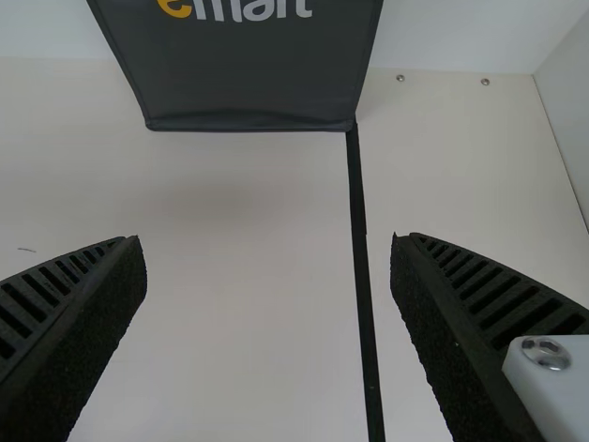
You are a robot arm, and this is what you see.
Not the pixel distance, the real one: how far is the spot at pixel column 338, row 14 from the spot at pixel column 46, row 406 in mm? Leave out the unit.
395
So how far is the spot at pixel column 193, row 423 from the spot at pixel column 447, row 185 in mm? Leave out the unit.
429
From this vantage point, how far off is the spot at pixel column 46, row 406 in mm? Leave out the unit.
67
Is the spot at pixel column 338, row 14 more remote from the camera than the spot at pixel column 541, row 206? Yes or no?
No
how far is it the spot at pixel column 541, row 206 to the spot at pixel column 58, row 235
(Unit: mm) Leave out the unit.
637
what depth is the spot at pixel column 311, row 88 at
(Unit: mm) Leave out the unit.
460
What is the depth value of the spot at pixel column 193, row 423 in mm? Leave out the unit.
373
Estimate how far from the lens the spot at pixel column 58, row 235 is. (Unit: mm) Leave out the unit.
453
